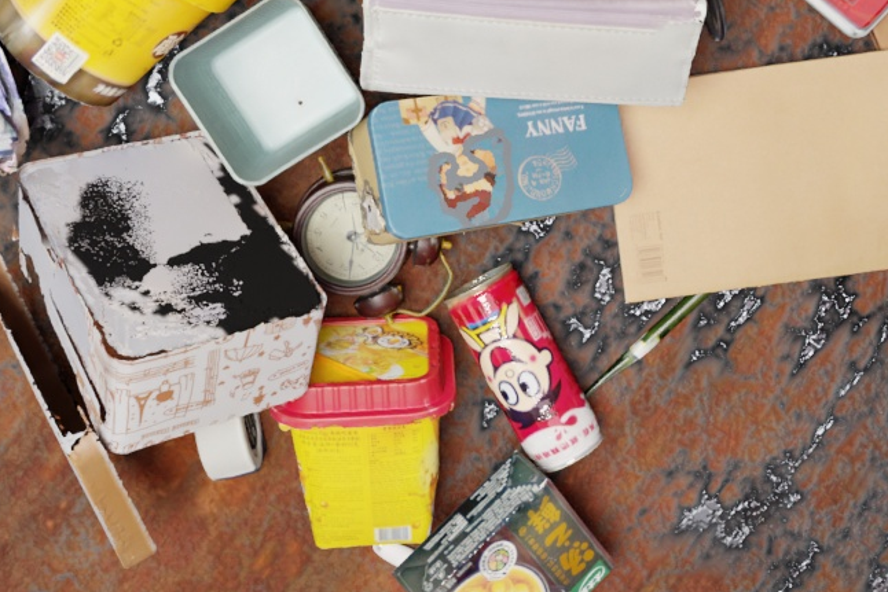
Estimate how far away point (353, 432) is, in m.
0.766
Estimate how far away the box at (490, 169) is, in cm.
80.1
